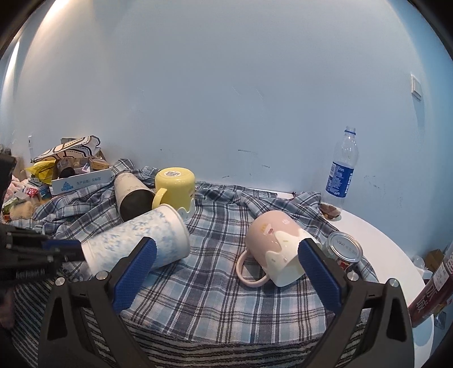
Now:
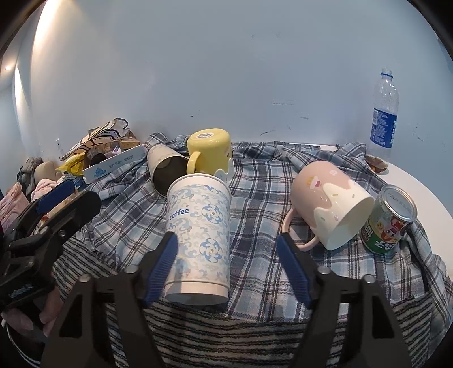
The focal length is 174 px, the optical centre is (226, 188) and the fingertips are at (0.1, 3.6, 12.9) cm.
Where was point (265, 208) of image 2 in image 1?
[221, 247]
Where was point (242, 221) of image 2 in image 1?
[200, 258]
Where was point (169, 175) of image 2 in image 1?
[134, 204]
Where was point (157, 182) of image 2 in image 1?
[123, 210]
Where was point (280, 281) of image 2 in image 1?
[234, 311]
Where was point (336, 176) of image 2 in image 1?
[288, 225]
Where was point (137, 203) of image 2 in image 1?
[101, 227]
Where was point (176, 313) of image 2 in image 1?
[142, 334]
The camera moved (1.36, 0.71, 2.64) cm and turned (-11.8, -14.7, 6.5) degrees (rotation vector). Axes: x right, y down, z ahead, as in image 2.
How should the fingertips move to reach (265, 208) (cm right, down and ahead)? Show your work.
Same point in image 1: (221, 247)
Lens distortion: small
With the camera's turn undone = (221, 247) rotated by (11.8, 14.7, -6.5) degrees = (270, 208)
Shift in x = 270 - 265 = 5 px, too small to triangulate
Estimated depth ≈ 25.2 cm
Right of the camera ≈ 5.8 cm
Down from the camera ≈ 2.8 cm
Offset = (right, down, depth) - fingertips = (5.8, 2.8, 25.2) - (0.1, 3.6, 12.9) = (5.7, -0.8, 12.3) cm
If I closed now, would that point be between the fingertips? no
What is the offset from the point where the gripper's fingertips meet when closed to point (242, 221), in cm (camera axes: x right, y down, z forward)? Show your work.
Same point in image 1: (200, 258)
Lens distortion: small
With the camera's turn undone = (200, 258) rotated by (11.8, 14.7, -6.5) degrees = (251, 219)
Shift in x = 251 - 242 = 9 px, too small to triangulate
Estimated depth ≈ 24.5 cm
Right of the camera ≈ 2.4 cm
Down from the camera ≈ 4.6 cm
Offset = (right, down, depth) - fingertips = (2.4, 4.6, 24.5) - (0.1, 3.6, 12.9) = (2.3, 1.0, 11.6) cm
If I closed now, would that point be between the fingertips? no
